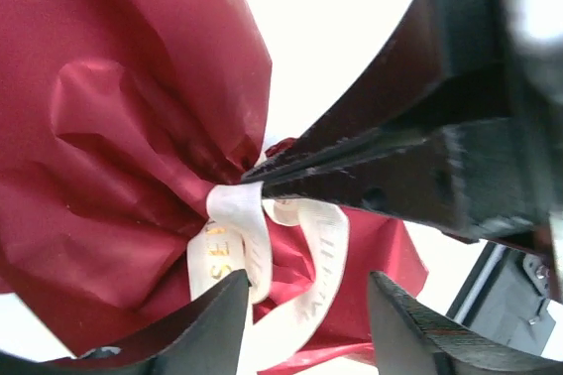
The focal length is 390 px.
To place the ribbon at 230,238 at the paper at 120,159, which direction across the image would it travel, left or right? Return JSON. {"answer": "left"}
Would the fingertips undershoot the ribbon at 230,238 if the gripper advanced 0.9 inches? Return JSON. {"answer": true}
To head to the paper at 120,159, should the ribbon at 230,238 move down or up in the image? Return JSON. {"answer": "up"}
